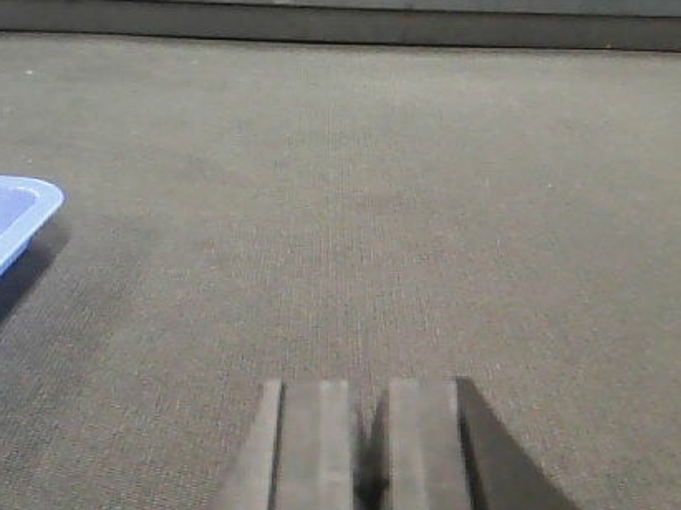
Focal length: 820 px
Q: Of the spot at pixel <436, 158> and the spot at pixel <564, 350>, which is a longer way from the camera?
A: spot at pixel <436, 158>
Q: Of the spot at pixel <10, 277> and the spot at pixel <310, 472>, which is a longer way from the camera?
A: spot at pixel <10, 277>
Q: Of the spot at pixel <497, 95> and the spot at pixel <72, 168>, which is a longer way from the camera?
A: spot at pixel <497, 95>
